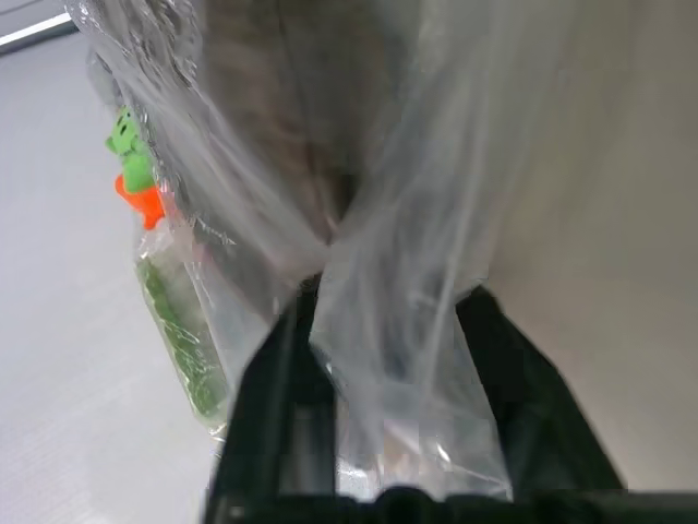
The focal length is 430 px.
[request] camera to the surface at (243, 383) distance pls
(in inches)
[reply] 2.9 inches.
